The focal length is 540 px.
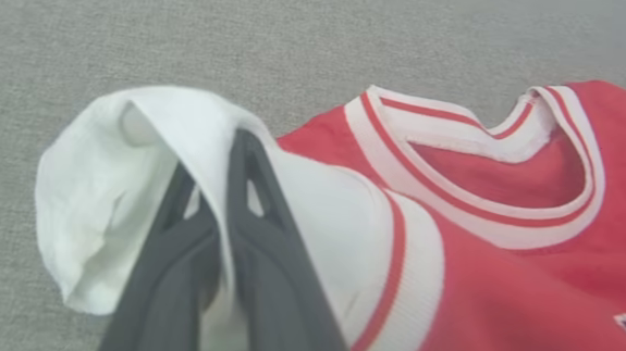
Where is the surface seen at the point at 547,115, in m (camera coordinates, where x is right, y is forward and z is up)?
(0.126, 0.304, 0.033)

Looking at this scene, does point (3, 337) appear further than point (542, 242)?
No

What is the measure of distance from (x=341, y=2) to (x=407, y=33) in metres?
0.05

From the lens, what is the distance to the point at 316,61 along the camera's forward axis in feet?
0.97

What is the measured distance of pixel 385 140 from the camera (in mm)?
253

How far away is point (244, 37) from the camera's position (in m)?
0.29

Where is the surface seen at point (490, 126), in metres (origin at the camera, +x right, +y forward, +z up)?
(0.096, 0.303, 0.028)

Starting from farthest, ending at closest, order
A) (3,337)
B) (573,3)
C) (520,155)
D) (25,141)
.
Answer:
(573,3) > (520,155) > (25,141) > (3,337)

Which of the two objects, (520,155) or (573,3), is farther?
(573,3)

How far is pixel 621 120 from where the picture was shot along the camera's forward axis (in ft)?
0.99

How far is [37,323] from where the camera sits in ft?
0.61

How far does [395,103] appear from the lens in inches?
10.60

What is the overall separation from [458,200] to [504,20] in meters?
0.19

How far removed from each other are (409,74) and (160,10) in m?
0.15

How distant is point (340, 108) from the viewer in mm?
263

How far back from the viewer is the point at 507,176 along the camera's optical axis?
27.7 cm

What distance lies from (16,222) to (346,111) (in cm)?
15.2

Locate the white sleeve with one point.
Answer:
(93,201)
